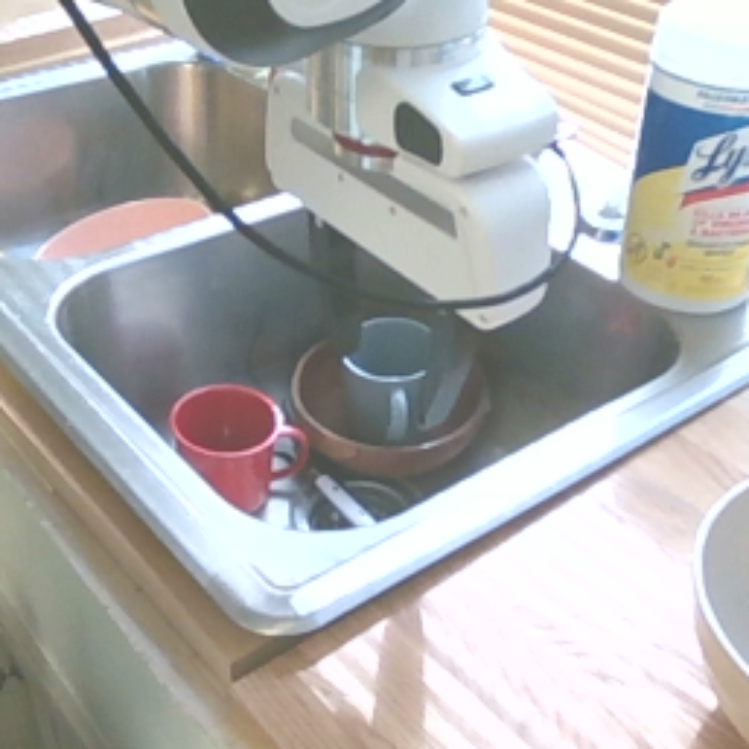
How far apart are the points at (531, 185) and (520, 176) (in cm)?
0.7
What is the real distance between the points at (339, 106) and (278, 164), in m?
0.126
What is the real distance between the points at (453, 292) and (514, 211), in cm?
5.8
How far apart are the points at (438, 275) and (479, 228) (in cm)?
5.4
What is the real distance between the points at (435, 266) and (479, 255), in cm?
4.4
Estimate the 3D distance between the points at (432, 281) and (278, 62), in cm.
15.3
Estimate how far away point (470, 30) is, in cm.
52.0
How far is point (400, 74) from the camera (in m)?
0.511
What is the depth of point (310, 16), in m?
0.439
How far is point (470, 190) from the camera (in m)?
0.505
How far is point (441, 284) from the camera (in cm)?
56.0
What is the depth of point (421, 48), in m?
0.507
